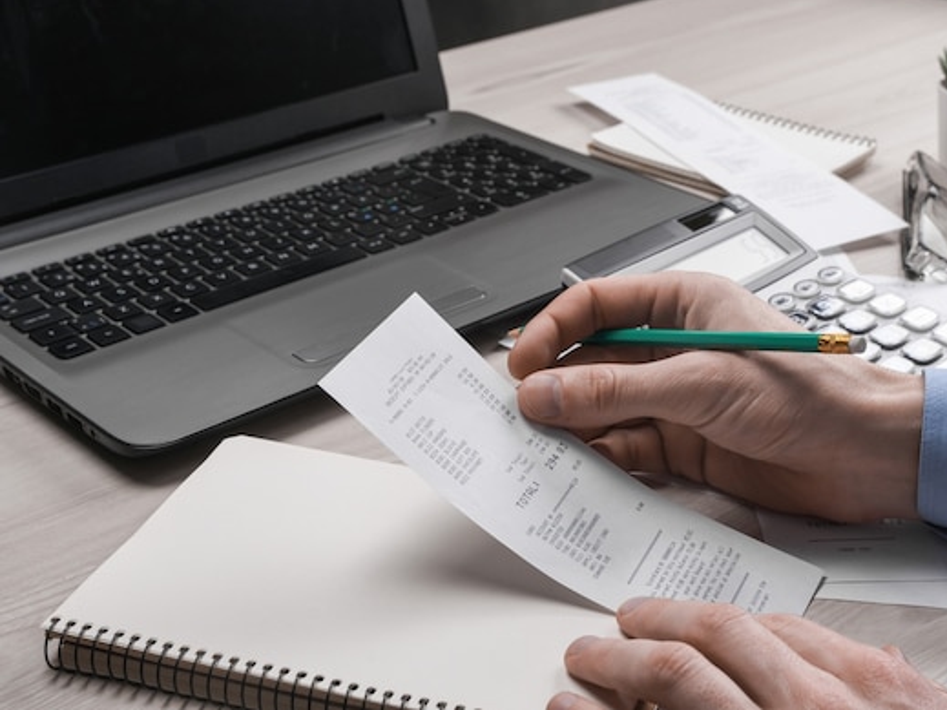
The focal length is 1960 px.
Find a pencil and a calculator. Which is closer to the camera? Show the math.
Pencil: pixel (734, 342), depth ≈ 74.5 cm
Calculator: pixel (803, 287), depth ≈ 87.0 cm
Compare the depths: 74.5 < 87.0
Closer: pencil
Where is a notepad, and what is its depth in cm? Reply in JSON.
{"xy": [756, 121], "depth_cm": 111.7}
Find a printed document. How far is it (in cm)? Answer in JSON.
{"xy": [548, 479], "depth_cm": 73.3}
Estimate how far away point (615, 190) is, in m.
0.992
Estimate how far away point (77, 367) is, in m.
0.823
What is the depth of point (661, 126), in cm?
110.5
